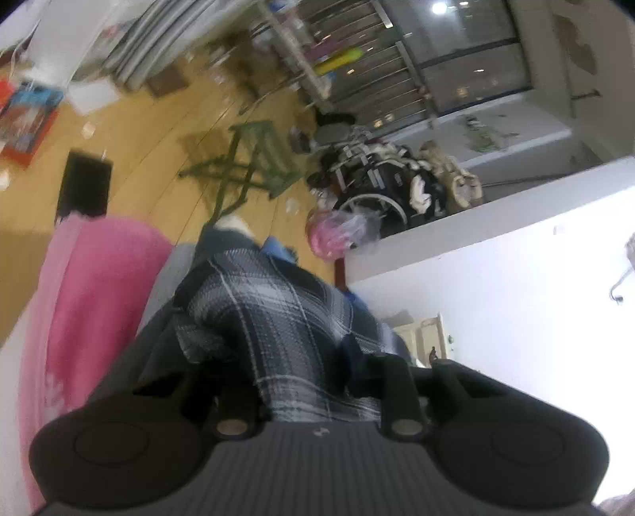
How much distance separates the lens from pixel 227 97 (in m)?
1.39

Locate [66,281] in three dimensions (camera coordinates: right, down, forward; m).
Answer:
(-0.207, 0.008, 0.176)

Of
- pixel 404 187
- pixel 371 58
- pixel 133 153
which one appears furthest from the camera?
pixel 371 58

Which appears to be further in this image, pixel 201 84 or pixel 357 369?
pixel 201 84

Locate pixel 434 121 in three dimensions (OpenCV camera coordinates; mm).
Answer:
(1149, -1508, 2558)

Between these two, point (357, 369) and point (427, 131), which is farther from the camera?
point (427, 131)

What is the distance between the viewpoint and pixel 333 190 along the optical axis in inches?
77.40

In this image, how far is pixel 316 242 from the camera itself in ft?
5.58

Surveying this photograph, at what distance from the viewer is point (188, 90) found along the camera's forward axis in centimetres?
111.9

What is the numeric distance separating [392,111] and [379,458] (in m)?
3.08

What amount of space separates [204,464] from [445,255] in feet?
5.83

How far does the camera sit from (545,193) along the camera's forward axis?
144.5cm

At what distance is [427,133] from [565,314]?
2.08 metres

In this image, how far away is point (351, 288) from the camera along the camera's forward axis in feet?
5.83

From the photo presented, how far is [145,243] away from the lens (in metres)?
0.23

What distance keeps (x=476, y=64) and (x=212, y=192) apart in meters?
2.81

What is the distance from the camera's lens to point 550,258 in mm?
1539
